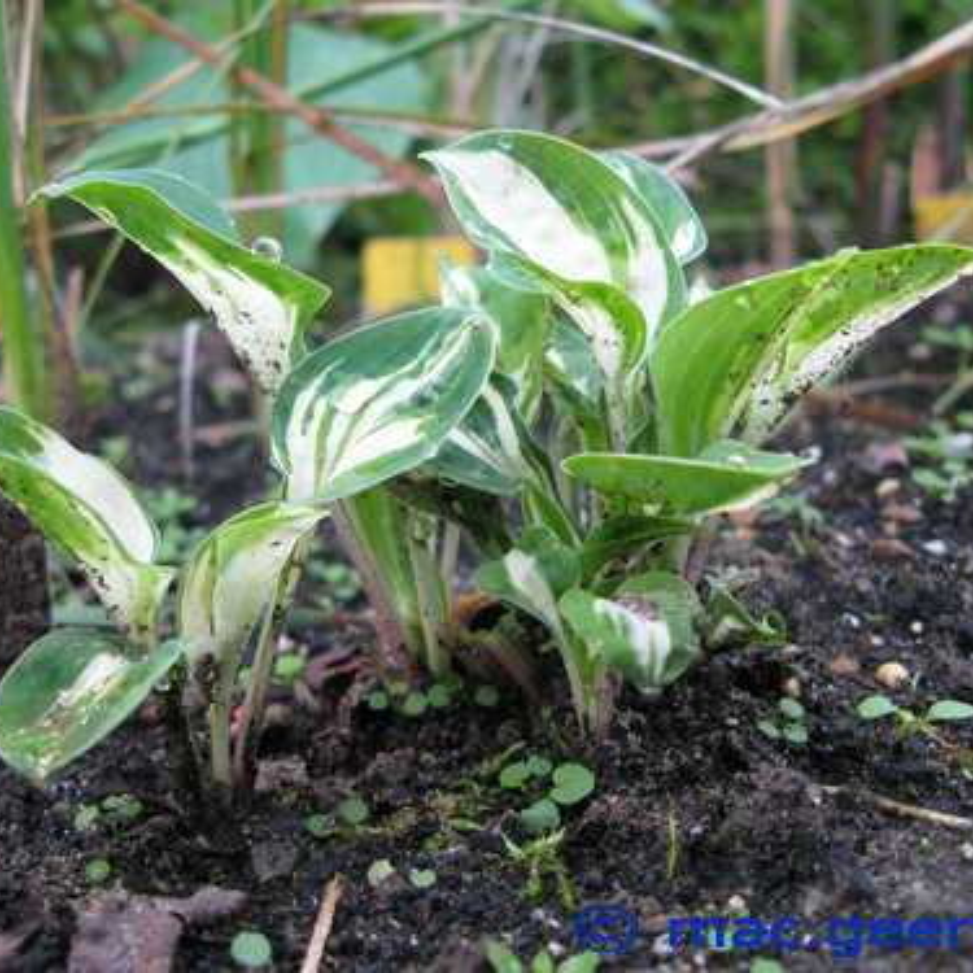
the depth at the hosta plant? (in cm) A rough figure will do.
=> Around 27 cm.
Figure out whether the small green sprout at column 909, row 717 or the twig at column 188, row 400 is nearer the camera.
=> The small green sprout is the nearer one.
Give me a length estimate for the twig at column 188, row 400. (in cm) A rough figure will do.
=> 4 cm end to end.
What's the z-distance of the variegated leaf at column 784, row 338 from the camera? (in cm) A rough figure will do.
=> 26 cm.
